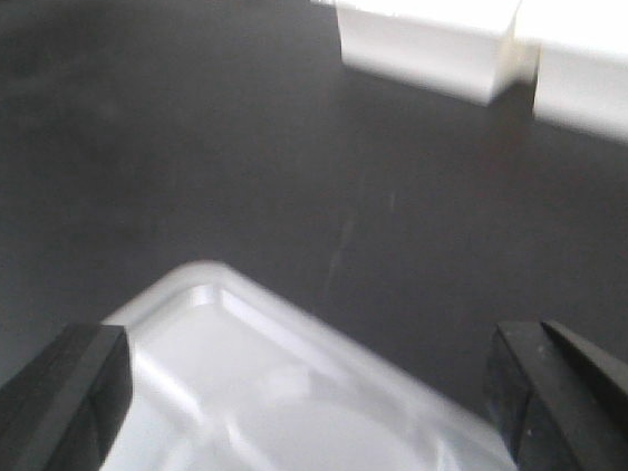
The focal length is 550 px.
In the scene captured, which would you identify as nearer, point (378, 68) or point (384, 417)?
point (384, 417)

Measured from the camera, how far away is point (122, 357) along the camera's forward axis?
0.333 ft

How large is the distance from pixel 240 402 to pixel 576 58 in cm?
28.1

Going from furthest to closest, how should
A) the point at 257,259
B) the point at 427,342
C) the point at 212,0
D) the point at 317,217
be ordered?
1. the point at 212,0
2. the point at 317,217
3. the point at 257,259
4. the point at 427,342

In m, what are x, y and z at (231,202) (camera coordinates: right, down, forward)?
(-0.048, -0.019, 0.323)

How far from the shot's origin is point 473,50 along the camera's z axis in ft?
1.24

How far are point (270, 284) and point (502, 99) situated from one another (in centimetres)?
24.8

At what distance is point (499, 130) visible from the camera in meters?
0.38

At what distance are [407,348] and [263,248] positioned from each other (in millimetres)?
94

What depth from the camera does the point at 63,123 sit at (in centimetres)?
40.9

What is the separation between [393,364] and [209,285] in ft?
0.31

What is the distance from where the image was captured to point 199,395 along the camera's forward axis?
21.1 cm

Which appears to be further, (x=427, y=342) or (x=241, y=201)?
(x=241, y=201)

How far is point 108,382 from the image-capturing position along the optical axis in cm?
9.3

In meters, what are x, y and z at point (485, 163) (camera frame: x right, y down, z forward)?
(0.108, -0.046, 0.349)

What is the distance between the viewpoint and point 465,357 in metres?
0.23

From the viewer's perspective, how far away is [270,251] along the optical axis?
0.939ft

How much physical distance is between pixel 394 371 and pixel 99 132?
28.4cm

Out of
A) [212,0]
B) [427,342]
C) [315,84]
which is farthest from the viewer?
[212,0]

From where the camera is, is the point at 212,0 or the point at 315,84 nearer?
the point at 315,84

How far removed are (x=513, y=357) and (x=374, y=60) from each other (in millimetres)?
402

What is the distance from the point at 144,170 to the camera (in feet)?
1.16

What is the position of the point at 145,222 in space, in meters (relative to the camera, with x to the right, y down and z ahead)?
(-0.094, -0.007, 0.309)
